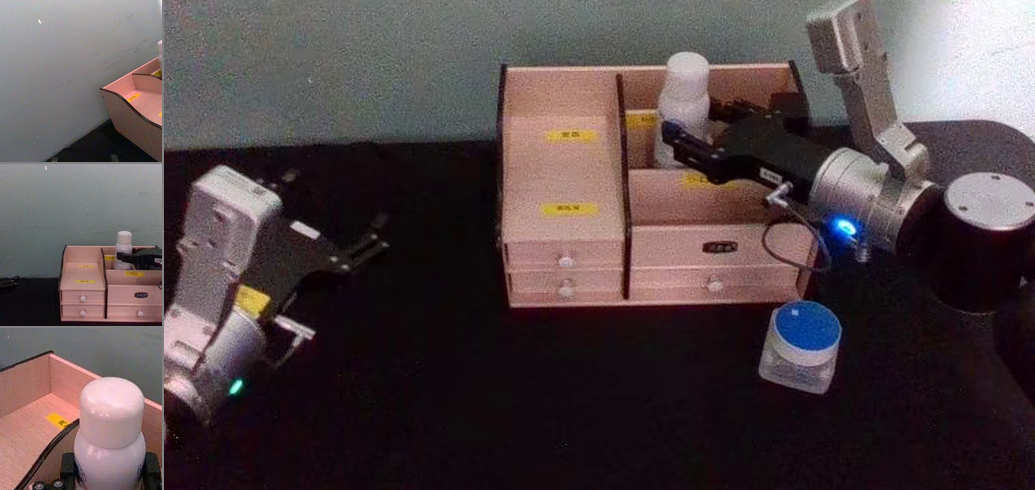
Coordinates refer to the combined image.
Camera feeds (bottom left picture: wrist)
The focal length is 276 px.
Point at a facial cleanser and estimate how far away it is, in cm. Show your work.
Position in the image: (109, 440)
Opposite edges: (73, 448), (145, 448)
Size in the image = 145 − 73 = 72 px
Real size ≈ 3.8 cm
Depth = focal length × real size ÷ size in the image = 276 × 3.8 ÷ 72 = 14.6 cm
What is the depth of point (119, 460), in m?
0.140
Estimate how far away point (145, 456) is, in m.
0.155
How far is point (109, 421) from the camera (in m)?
0.130
